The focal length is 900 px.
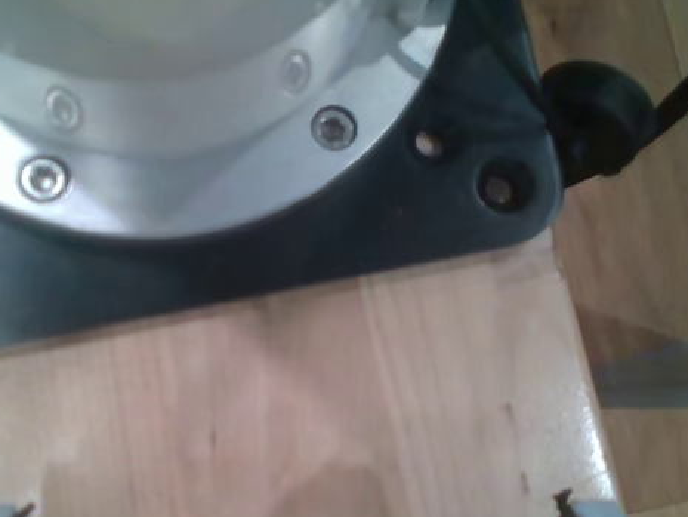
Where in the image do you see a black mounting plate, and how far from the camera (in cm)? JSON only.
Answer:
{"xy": [219, 268], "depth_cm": 17.7}

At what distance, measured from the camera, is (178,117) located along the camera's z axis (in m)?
0.153

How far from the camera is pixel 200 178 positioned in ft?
0.550

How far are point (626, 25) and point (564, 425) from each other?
94.5 centimetres

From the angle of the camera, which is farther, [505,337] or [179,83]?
[505,337]

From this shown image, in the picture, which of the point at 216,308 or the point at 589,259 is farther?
the point at 589,259

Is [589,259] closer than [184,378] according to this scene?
No

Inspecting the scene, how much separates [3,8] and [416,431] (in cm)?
11.0

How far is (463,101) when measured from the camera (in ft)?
0.620

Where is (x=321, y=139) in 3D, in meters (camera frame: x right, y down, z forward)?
(-0.004, -0.023, 0.172)

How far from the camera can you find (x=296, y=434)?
0.178 metres

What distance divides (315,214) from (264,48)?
0.153 ft

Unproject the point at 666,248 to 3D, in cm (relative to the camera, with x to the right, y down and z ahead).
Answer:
(34.0, -1.0, 97.3)

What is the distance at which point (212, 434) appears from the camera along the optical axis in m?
0.176

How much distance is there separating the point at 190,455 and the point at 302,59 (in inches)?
3.08

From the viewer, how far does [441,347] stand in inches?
7.26

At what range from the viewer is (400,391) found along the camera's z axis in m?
0.182

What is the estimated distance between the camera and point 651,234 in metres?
0.973
